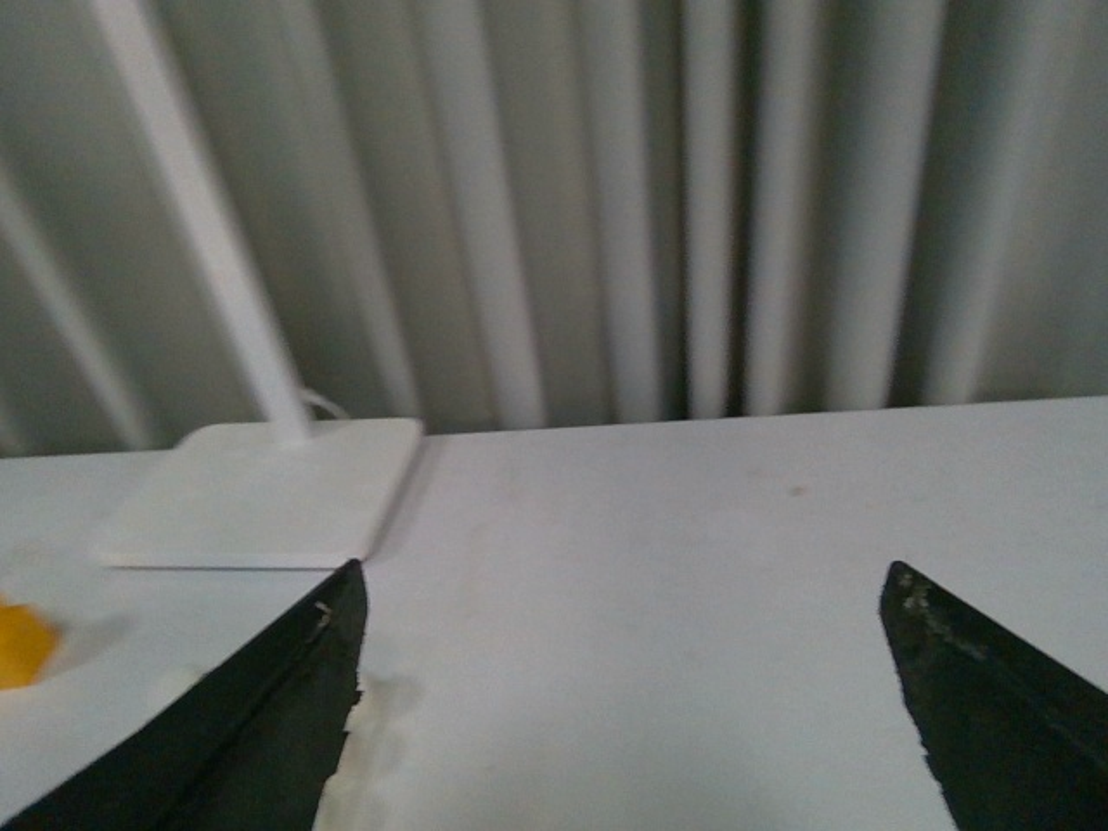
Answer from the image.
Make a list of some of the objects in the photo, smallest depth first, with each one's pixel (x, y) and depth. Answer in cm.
1. orange block: [26, 641], 39.8 cm
2. white lamp: [286, 490], 51.2 cm
3. gray curtain: [454, 215], 52.8 cm

